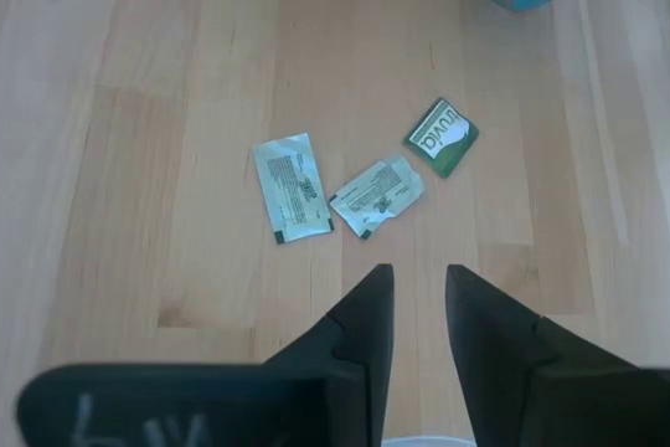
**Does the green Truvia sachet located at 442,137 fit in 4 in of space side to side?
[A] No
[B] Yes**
B

